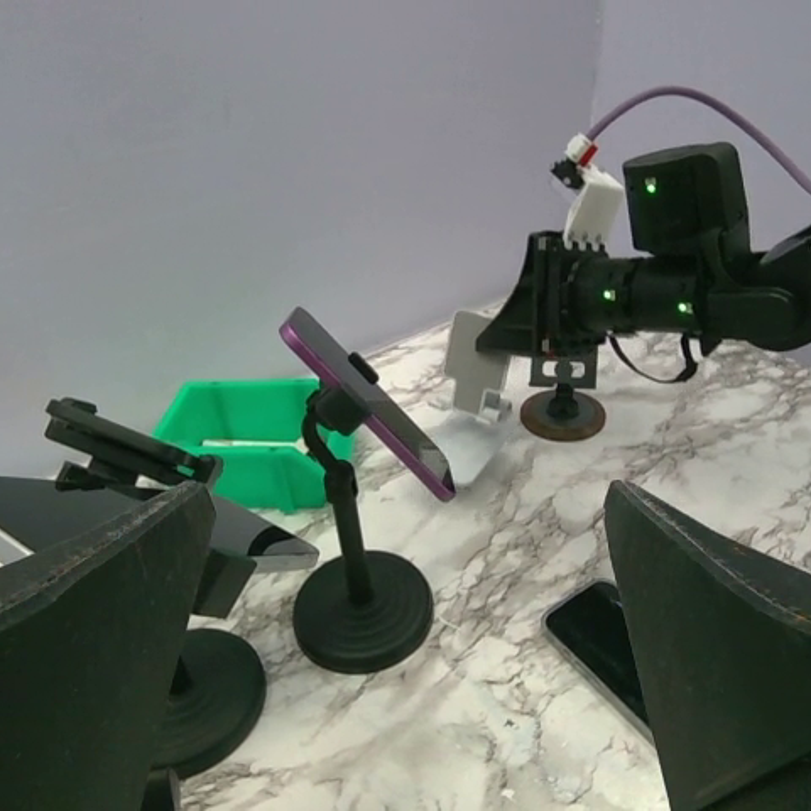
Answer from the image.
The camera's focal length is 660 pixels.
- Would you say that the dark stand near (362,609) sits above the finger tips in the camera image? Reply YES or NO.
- NO
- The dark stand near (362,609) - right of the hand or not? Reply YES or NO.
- NO
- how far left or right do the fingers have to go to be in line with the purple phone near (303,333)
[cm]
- Left 7.0 cm
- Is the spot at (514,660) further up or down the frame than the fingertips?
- Down
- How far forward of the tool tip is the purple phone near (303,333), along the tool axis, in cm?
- 19.6 cm
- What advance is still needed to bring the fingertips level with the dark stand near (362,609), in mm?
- 133 mm
